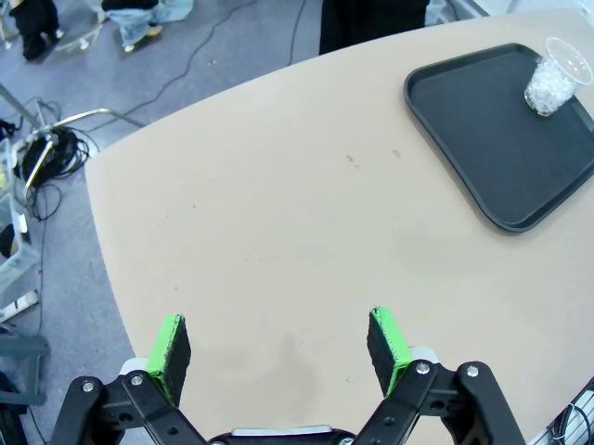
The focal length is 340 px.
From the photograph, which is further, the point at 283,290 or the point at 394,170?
the point at 394,170

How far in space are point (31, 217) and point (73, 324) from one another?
60.9 centimetres

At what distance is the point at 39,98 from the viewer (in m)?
1.620

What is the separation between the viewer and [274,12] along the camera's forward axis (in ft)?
5.547

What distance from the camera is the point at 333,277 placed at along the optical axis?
0.356 meters

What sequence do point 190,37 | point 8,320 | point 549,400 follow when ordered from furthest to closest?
point 190,37, point 8,320, point 549,400

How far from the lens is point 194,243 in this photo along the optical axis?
1.233 ft

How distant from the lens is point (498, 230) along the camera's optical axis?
0.359m

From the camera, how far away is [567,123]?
0.395 metres

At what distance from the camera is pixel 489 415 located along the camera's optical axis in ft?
0.237

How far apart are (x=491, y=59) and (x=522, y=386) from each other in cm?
48.8

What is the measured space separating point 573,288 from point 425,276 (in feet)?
0.744

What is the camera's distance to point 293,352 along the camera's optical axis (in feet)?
1.098

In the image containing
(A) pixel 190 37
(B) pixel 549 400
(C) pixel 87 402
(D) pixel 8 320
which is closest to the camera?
(C) pixel 87 402

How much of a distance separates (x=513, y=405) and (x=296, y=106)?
1.531ft

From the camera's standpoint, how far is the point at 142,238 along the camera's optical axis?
0.381 m

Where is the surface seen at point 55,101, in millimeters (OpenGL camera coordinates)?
(-1435, 785, -1598)

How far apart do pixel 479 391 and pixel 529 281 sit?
348 millimetres

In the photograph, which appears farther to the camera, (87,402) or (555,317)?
(555,317)

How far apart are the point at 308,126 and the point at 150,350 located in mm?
329

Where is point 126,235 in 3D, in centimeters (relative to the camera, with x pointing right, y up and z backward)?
(-20.2, -0.6, -38.4)

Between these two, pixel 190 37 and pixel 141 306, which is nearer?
pixel 141 306

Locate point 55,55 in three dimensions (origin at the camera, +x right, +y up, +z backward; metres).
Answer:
(-1.672, 1.245, -1.743)
